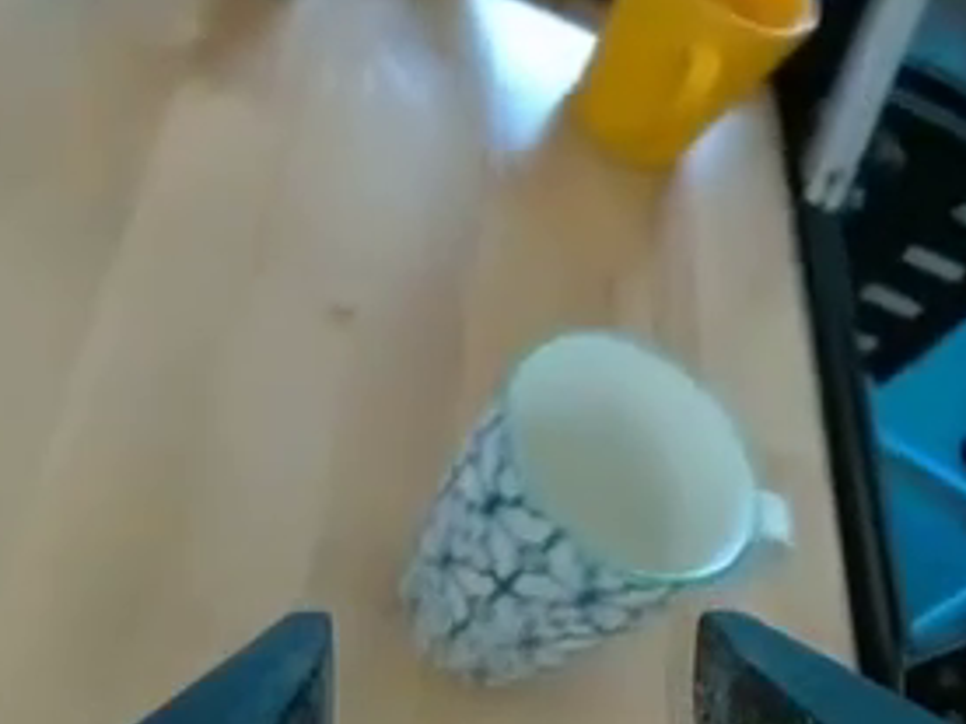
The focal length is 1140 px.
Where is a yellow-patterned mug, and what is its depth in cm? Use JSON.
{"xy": [712, 19], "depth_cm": 51.0}
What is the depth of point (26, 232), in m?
0.415
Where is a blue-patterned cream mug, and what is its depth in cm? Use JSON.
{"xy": [572, 456], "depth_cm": 34.1}
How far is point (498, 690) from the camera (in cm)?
39.0
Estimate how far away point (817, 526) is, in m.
0.502
